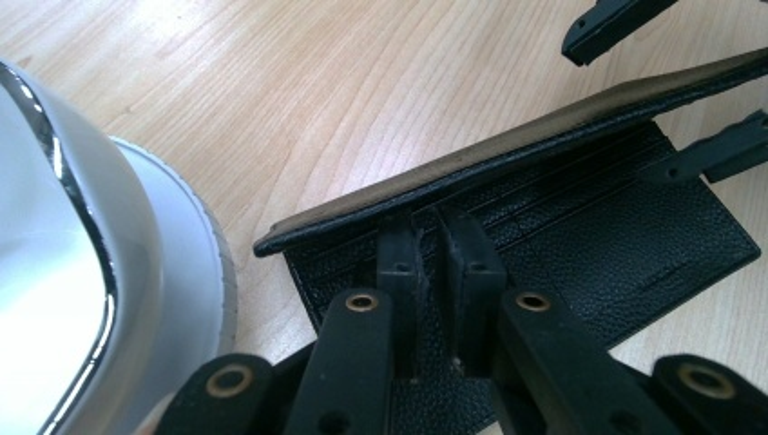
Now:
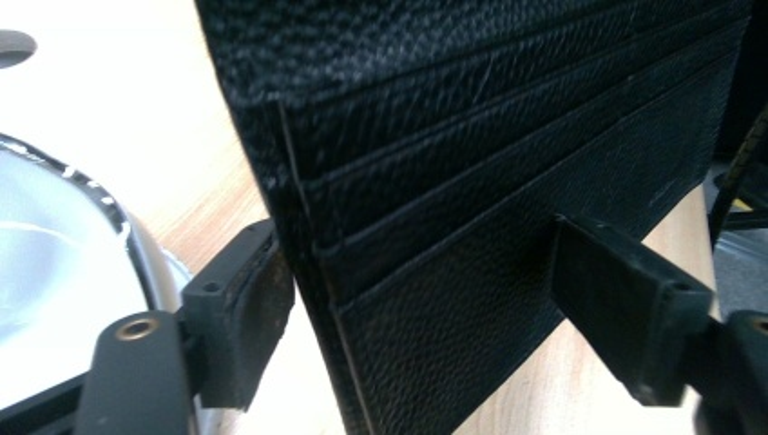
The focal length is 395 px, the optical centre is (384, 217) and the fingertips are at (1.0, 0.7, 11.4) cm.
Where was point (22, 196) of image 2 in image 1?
out of view
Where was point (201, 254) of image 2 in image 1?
[209, 171]
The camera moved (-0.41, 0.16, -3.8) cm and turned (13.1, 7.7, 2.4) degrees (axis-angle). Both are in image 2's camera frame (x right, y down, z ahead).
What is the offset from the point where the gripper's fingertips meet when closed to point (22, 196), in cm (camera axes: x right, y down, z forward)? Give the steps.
Match in image 1: out of view, so can't triangulate
Depth by eye ≈ 13.9 cm
Right of the camera ≈ -12.9 cm
Down from the camera ≈ -0.8 cm
From the fingertips = (right, down, depth) - fingertips = (-12.9, -0.8, 13.9) - (1.0, 0.7, 11.4) = (-13.9, -1.5, 2.5) cm
Between the fingers? no
